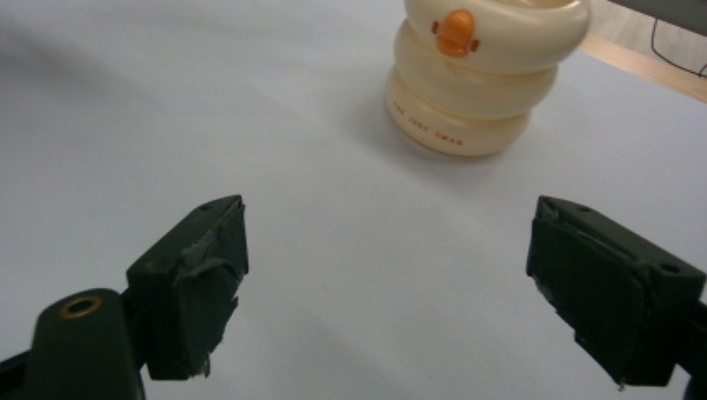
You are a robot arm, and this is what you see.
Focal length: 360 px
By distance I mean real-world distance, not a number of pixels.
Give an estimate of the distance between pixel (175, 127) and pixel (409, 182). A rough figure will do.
16 centimeters
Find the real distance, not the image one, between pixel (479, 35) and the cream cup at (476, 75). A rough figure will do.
3 centimeters
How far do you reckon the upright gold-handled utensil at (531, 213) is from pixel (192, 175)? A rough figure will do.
No upright gold-handled utensil visible
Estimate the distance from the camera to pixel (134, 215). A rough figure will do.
20 centimeters
